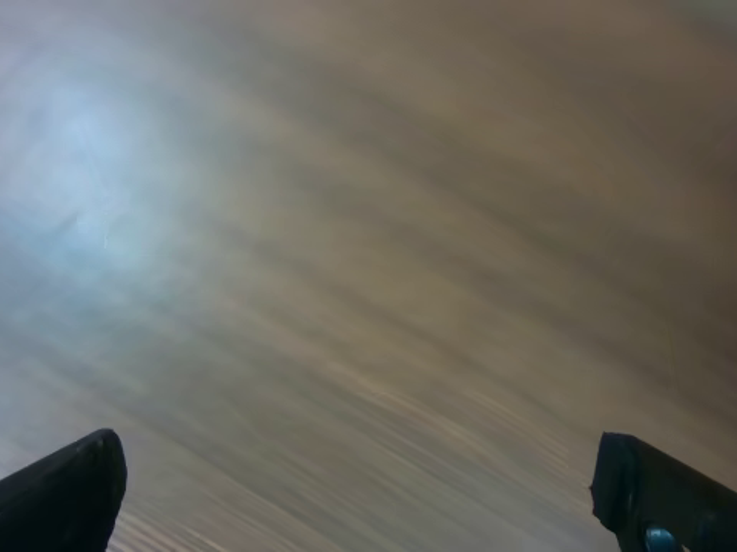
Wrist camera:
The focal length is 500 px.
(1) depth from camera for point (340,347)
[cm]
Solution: 32.8 cm
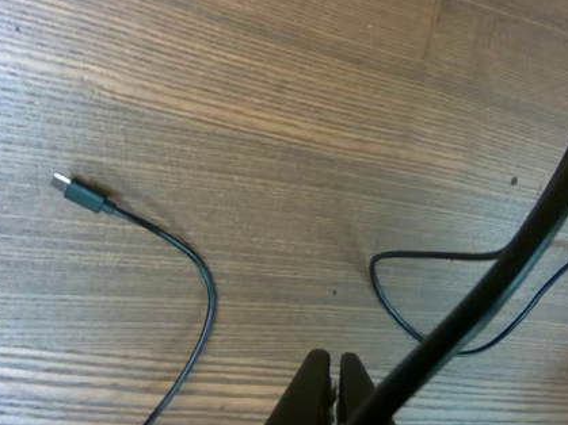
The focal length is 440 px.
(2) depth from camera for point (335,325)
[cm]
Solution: 25.3 cm
